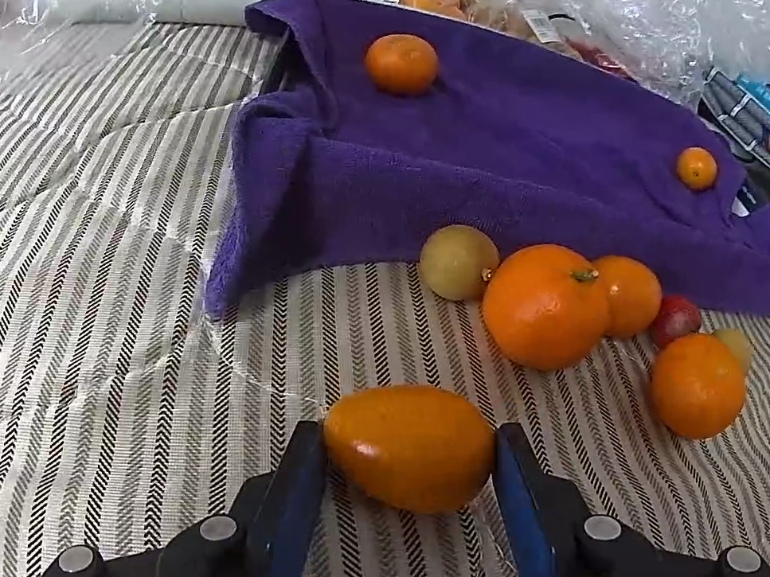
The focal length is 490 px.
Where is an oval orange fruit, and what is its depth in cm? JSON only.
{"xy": [409, 447], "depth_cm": 10.6}
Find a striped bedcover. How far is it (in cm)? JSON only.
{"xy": [19, 316], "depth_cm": 12.1}
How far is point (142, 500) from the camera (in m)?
0.102
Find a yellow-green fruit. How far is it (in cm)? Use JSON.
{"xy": [459, 262], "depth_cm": 16.0}
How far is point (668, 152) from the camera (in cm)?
32.3
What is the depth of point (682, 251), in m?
0.191
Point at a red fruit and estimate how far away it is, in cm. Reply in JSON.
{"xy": [676, 317], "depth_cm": 18.0}
